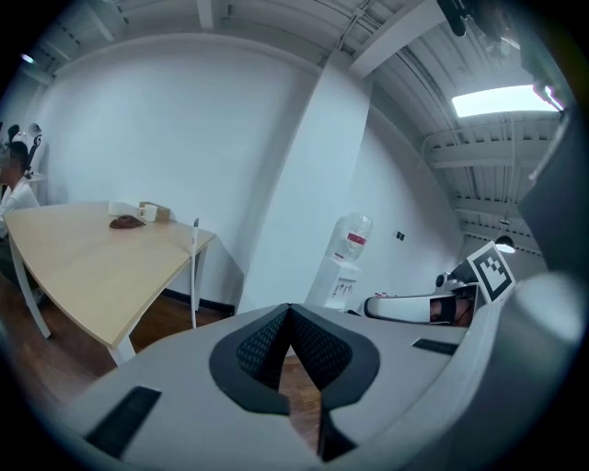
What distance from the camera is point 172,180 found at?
33.74 inches

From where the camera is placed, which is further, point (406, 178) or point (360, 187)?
point (406, 178)

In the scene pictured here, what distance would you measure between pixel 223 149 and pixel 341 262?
4.565 feet

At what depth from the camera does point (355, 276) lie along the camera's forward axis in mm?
1220

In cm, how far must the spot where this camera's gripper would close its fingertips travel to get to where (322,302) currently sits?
126.6

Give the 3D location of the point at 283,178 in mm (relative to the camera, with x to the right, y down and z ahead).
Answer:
(-64, -374, 891)

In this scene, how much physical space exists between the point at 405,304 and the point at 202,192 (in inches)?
49.42

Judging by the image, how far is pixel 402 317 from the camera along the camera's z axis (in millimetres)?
118

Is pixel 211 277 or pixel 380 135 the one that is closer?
pixel 211 277

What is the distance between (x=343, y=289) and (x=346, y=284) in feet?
0.177

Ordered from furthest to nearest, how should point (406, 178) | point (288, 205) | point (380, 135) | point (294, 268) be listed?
point (406, 178), point (380, 135), point (294, 268), point (288, 205)

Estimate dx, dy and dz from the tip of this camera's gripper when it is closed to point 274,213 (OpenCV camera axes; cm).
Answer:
(-13.4, -18.7, 81.0)

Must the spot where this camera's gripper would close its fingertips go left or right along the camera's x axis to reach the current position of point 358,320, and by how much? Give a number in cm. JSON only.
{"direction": "right", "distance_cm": 3.2}

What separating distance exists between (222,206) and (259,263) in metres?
0.544

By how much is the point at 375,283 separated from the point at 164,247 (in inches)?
93.84

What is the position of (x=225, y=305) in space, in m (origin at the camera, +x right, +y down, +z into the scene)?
(-0.666, 0.714, 1.201)

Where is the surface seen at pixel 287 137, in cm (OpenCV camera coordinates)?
(-5.1, -84.0, 106.8)

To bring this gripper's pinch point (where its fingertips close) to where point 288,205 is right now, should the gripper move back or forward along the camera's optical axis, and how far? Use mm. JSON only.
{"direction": "forward", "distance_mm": 828}

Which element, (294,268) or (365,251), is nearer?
(294,268)

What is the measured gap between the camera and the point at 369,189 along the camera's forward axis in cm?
146.8

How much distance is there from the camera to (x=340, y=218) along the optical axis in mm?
1341

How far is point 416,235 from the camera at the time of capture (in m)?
2.018

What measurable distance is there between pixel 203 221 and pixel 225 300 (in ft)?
2.533

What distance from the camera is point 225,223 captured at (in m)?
1.062

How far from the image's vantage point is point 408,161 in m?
1.637

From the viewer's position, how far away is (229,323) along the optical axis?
0.233 feet

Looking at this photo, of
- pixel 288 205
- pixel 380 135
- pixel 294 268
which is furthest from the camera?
pixel 380 135
